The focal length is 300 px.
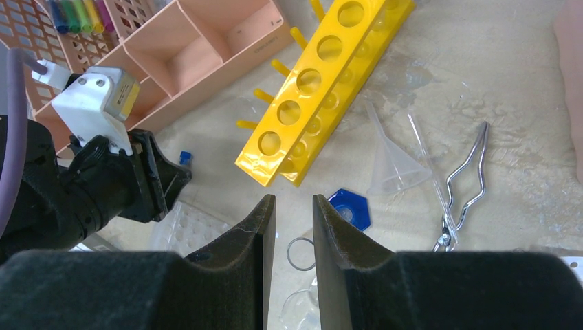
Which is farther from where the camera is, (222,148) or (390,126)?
(222,148)

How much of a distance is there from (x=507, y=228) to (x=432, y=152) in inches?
3.94

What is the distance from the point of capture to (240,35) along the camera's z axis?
0.374m

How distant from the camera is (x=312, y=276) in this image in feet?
1.136

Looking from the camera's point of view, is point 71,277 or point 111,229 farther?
point 111,229

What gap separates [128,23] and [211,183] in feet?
0.710

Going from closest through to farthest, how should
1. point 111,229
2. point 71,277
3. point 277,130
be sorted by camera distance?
point 71,277 < point 277,130 < point 111,229

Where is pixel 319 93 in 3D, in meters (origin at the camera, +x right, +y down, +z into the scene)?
(0.019, -0.065, 0.252)

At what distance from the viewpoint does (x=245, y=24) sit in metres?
0.372

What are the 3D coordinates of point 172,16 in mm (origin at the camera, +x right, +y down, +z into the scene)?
(-134, -165, 317)

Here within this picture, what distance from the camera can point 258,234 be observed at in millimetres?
93

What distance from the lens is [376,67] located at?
1.066 feet

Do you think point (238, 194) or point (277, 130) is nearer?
point (277, 130)

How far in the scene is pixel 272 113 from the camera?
0.264 meters

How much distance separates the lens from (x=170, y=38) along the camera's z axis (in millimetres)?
346

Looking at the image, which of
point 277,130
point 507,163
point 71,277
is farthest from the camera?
point 507,163

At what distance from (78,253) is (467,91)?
1.114 ft

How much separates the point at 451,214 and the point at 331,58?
0.194 metres

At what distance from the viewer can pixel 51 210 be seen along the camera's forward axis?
212 mm

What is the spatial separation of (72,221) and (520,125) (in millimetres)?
401

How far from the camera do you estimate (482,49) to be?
0.293 meters

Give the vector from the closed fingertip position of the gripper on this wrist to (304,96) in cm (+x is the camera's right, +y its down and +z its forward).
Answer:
(0.8, -7.8, 10.6)

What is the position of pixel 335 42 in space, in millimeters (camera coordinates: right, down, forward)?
(32, -107, 251)

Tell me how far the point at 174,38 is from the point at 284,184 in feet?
0.707

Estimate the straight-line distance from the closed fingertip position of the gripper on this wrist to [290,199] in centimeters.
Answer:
20.7

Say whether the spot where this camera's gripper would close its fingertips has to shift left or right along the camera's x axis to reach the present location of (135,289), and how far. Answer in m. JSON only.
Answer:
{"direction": "left", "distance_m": 0.016}

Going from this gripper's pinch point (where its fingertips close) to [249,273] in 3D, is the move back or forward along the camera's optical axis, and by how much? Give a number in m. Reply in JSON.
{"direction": "back", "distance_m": 0.078}
